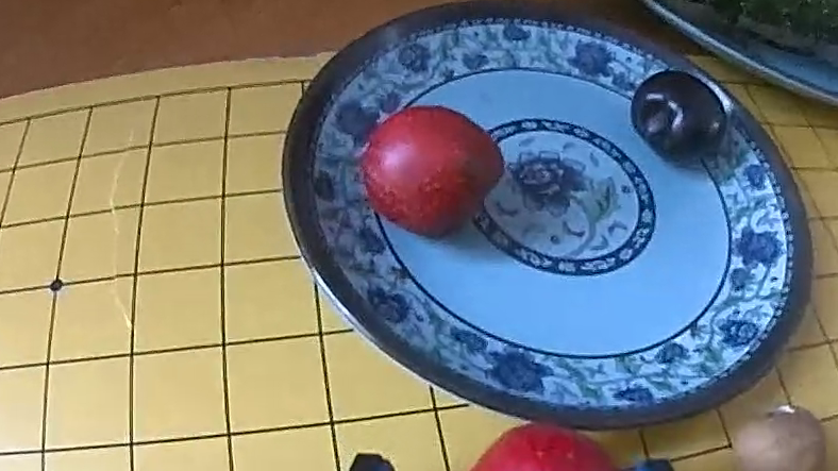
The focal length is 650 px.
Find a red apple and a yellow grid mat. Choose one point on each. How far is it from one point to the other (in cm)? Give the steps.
Red apple: at (430, 168), depth ≈ 14.1 cm
Yellow grid mat: at (111, 325), depth ≈ 13.8 cm
Gap across the image ≈ 8.7 cm
Depth gap = 14.1 - 13.8 = 0.3 cm
Total distance = sqrt(gap across the image^2 + depth gap^2) = sqrt(8.7^2 + 0.3^2) = 8.7 cm
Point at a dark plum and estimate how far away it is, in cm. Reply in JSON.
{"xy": [676, 113], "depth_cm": 17.8}
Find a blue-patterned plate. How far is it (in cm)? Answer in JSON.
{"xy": [749, 262], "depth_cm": 17.8}
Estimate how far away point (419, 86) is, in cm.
18.9
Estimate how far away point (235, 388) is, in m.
0.14
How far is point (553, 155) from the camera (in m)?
0.19
